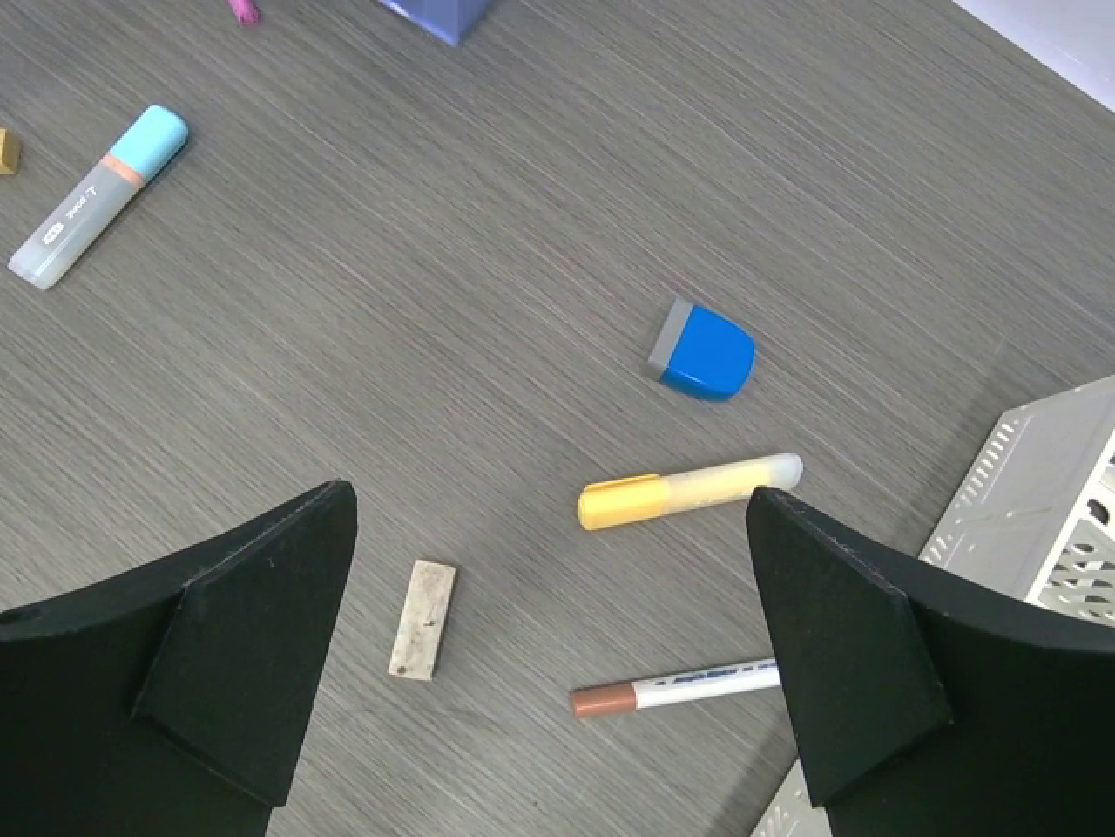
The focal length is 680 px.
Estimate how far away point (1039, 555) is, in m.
0.28
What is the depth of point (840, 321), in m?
0.40
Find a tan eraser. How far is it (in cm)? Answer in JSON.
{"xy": [420, 619], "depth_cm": 32.6}
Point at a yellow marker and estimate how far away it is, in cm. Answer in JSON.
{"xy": [687, 492], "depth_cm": 34.2}
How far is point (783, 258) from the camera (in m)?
0.40
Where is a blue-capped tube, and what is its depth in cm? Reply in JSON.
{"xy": [96, 196], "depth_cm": 35.9}
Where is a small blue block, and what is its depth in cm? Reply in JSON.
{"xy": [704, 349], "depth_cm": 36.1}
